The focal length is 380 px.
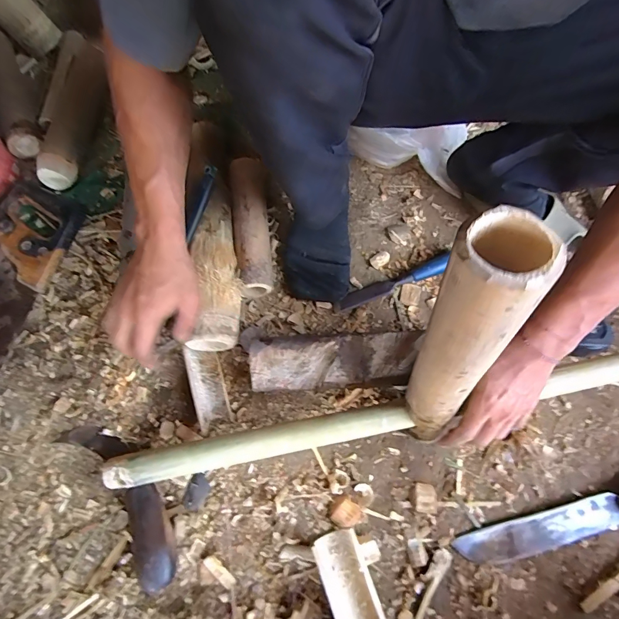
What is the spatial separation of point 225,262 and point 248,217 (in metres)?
0.083

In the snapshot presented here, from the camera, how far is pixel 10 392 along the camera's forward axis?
0.506 m

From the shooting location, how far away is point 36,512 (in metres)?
0.461

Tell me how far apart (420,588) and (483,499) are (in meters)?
0.128

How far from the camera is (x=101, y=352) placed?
0.521 meters

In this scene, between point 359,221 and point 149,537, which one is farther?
point 359,221

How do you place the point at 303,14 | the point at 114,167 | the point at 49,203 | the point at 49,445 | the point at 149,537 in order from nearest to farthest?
the point at 303,14, the point at 149,537, the point at 49,445, the point at 49,203, the point at 114,167

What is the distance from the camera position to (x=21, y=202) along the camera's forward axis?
56.9 cm

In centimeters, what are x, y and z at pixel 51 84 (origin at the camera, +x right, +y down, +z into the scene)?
(-44.4, -38.7, 65.0)

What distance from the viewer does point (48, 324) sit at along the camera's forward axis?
54.5 cm

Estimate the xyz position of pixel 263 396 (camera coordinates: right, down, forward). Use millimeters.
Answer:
(-62, 118, 515)

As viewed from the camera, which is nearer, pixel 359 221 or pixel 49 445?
pixel 49 445

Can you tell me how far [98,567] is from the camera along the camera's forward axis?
44.3 centimetres

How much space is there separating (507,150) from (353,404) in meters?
0.398

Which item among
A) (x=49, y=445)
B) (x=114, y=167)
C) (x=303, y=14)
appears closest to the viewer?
(x=303, y=14)

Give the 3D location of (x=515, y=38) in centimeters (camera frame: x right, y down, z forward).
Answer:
(20.6, -27.1, 37.7)

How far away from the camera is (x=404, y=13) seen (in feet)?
0.879

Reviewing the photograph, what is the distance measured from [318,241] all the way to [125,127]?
0.283 metres

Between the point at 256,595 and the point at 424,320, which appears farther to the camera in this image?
the point at 424,320

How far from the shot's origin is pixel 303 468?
0.481m

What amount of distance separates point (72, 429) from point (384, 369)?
40.7 centimetres

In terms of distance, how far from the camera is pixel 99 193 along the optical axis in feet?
1.983

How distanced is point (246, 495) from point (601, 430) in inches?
18.82
